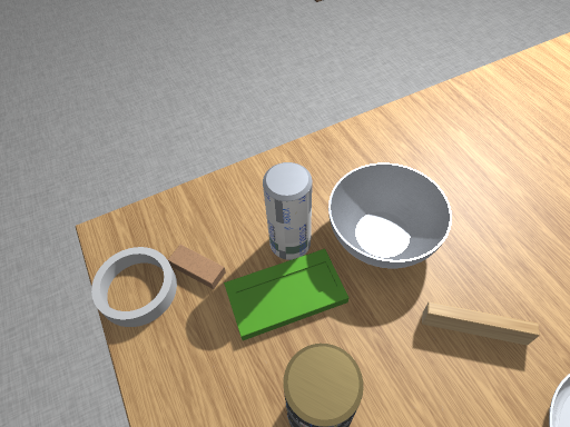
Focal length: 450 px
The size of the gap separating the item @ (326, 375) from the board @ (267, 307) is 67 millimeters.
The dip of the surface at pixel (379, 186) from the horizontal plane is 56°.
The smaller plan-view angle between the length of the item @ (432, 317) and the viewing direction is 74°.
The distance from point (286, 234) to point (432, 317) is 187 millimeters.
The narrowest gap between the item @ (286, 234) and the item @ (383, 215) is 22 millimeters.
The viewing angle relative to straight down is 35°.
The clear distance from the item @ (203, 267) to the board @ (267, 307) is 11 millimeters.
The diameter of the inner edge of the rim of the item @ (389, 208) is 140 millimeters.
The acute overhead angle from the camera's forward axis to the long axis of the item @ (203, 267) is 57°.
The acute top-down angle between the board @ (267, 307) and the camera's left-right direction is 20°.
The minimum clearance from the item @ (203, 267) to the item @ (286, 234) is 65 millimeters.
